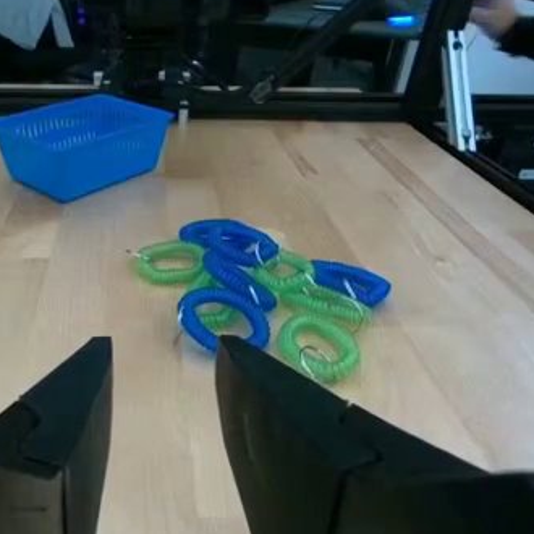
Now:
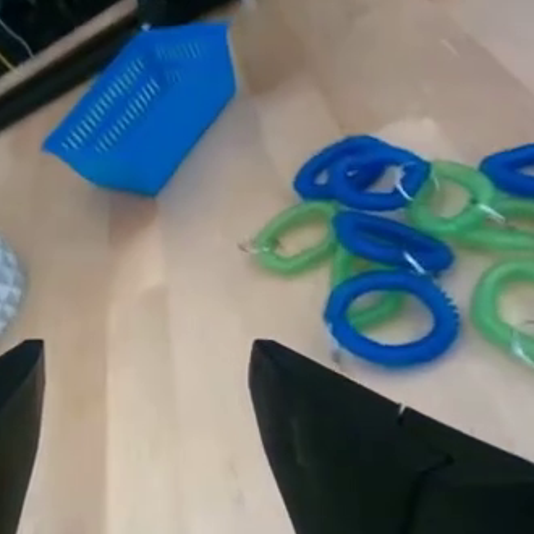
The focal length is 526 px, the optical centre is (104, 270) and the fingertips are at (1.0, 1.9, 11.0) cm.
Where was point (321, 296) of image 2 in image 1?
[178, 296]
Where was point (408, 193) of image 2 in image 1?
[261, 257]
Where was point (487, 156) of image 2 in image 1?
[313, 259]
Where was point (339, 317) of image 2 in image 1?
[189, 308]
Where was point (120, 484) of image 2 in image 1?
out of view
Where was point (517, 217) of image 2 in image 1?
[320, 294]
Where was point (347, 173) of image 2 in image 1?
[221, 237]
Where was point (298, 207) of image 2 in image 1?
[179, 243]
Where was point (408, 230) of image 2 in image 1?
[251, 279]
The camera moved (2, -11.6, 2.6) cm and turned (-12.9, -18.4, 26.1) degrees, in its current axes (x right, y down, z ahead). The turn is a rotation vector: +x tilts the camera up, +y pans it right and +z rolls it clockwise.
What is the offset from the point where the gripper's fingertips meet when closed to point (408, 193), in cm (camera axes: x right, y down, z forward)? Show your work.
Same point in image 1: (261, 257)
Lens distortion: small
Corrected for the turn = (261, 257) rotated by (12.9, 18.4, -26.1) degrees = (422, -2)
Parallax in y = -2 - 193 = -195 px
Pixels from centre = -2 - 270 = -272 px
Depth = (focal length * move down - pixels from centre * move ahead) / parallax = (526 * (-11.6) - (-272) * 2.6) / (-195) = (-6101.6 - (-707.2)) / (-195) = -5394.4 / (-195) = 27.7 cm
Right of the camera ~ 16.2 cm
Down from the camera ~ -4.1 cm
Offset = (right, down, depth) - fingertips = (16.2, -4.1, 27.7) - (1.0, 1.9, 11.0) = (15.2, -6.0, 16.7) cm
Would closing now pinch that exact spot? no
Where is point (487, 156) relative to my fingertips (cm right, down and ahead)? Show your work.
Same point in image 1: (313, 259)
Lens distortion: small
Corrected for the turn = (313, 259) rotated by (12.9, 18.4, -26.1) degrees = (494, -37)
Parallax in y = -37 - 156 = -193 px
Pixels from centre = -37 - 270 = -307 px
Depth = (focal length * move down - pixels from centre * move ahead) / parallax = (526 * (-11.6) - (-307) * 2.6) / (-193) = (-6101.6 - (-798.2)) / (-193) = -5303.4 / (-193) = 27.5 cm
Right of the camera ~ 20.3 cm
Down from the camera ~ -6.1 cm
Offset = (right, down, depth) - fingertips = (20.3, -6.1, 27.5) - (1.0, 1.9, 11.0) = (19.3, -8.0, 16.5) cm
Would closing now pinch that exact spot? no
